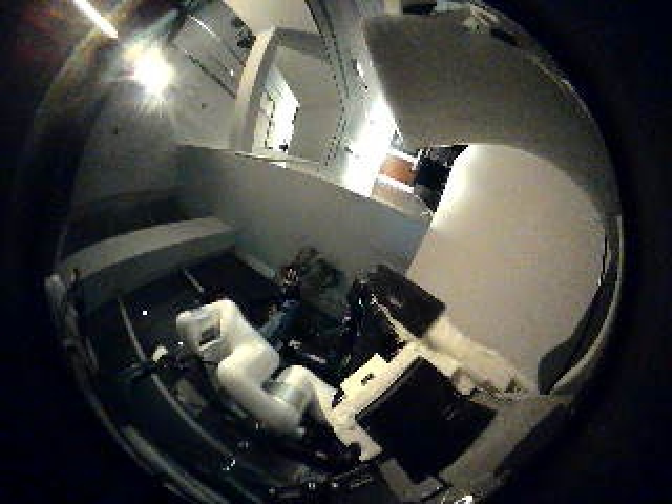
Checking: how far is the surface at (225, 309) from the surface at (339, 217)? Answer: 180 cm
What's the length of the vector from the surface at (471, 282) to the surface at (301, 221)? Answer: I'd say 216 cm.
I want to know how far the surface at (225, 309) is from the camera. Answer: Maybe 36 cm.
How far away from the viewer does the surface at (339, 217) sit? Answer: The depth is 203 cm.
